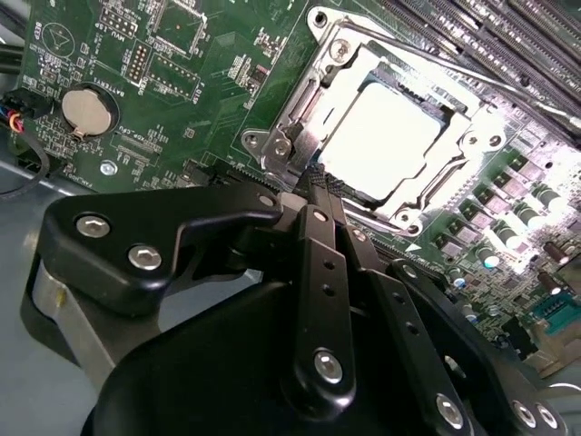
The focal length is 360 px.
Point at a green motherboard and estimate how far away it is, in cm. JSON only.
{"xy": [182, 54], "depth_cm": 14.3}
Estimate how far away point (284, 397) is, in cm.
6.2
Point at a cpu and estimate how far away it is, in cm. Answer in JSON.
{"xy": [390, 140], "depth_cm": 15.3}
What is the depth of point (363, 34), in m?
0.135
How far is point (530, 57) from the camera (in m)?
0.140
